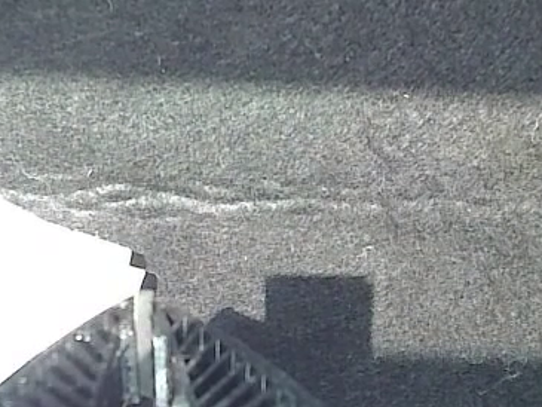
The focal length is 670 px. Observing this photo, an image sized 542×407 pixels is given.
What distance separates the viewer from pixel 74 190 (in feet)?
0.669

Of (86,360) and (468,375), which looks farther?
(468,375)

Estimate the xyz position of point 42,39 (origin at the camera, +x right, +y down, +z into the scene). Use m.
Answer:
(-0.066, -0.047, 0.190)

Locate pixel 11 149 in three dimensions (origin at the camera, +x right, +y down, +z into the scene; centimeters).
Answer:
(-7.8, -1.6, 19.7)

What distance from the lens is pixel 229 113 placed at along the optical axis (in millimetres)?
205

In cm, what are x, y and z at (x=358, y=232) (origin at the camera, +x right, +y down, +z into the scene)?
(2.8, 0.9, 22.3)

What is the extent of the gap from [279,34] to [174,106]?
37 millimetres

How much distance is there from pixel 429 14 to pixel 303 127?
0.049 metres

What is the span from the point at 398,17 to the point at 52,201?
0.118m

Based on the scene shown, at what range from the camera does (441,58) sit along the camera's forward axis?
0.210 metres

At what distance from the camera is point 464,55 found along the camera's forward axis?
0.211m

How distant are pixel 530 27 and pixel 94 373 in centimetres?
16.8

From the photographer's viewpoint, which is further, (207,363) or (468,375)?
(468,375)

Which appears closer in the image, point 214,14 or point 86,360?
point 86,360

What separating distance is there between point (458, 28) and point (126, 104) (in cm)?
10.1

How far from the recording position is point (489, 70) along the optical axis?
214 mm

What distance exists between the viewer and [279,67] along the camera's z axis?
20.4cm

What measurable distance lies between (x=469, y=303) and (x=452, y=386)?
1.25 inches

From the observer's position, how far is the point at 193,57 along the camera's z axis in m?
0.199

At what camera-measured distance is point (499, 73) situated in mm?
214

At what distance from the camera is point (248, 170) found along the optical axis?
0.211 m
